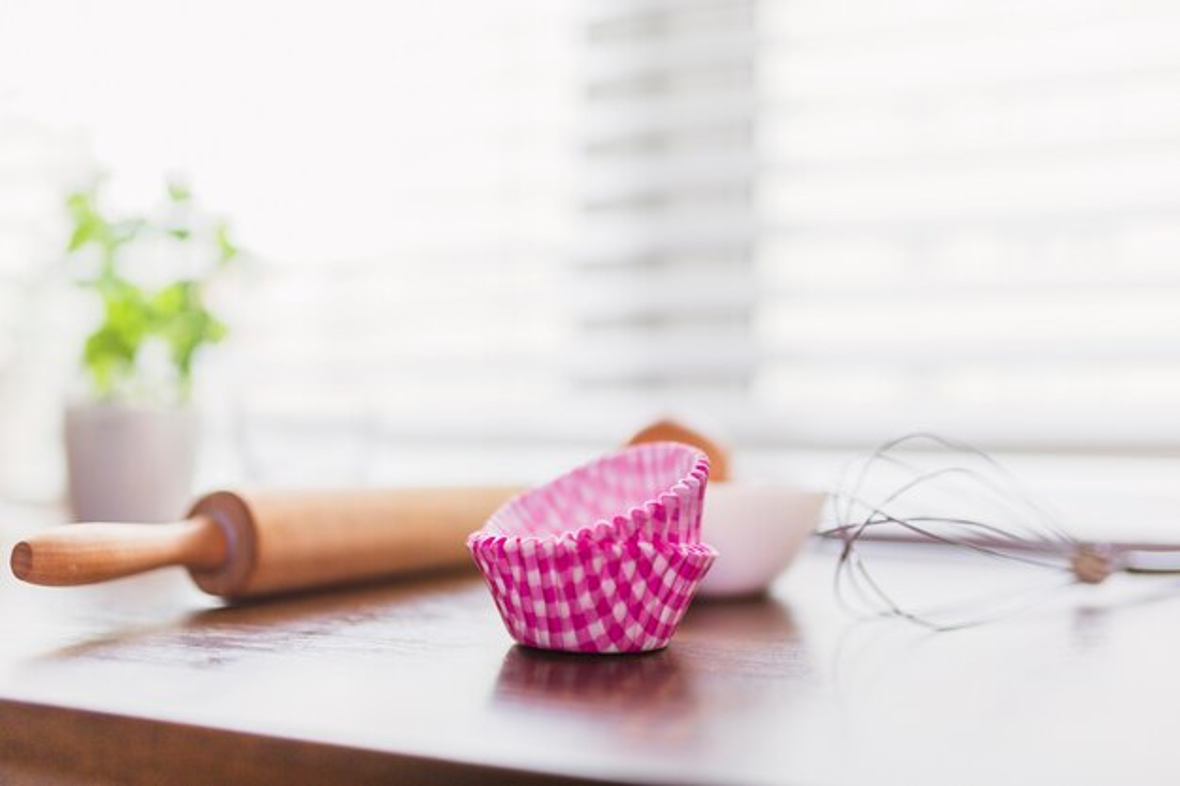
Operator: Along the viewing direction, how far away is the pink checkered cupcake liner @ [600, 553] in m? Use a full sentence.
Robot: From where the picture was taken, the pink checkered cupcake liner @ [600, 553] is about 0.593 metres away.
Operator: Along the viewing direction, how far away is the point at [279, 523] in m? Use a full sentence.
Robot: From where the picture was taken, the point at [279, 523] is about 0.714 metres away.
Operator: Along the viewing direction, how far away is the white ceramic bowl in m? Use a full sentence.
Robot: From where the picture was taken, the white ceramic bowl is about 0.734 metres away.
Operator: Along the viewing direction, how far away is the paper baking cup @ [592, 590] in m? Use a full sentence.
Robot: From where the picture was taken, the paper baking cup @ [592, 590] is about 0.595 metres away.
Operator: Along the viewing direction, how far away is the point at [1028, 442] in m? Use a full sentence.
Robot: From where the picture was taken, the point at [1028, 442] is about 0.983 metres away.
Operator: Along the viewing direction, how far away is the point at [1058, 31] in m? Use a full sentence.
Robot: From where the picture was taken, the point at [1058, 31] is about 0.999 metres away.
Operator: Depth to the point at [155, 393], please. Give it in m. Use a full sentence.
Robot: From where the picture was taken, the point at [155, 393] is about 1.066 metres away.
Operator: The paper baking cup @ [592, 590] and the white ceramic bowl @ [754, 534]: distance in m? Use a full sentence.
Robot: The real-world distance between the paper baking cup @ [592, 590] and the white ceramic bowl @ [754, 534] is approximately 0.154 metres.
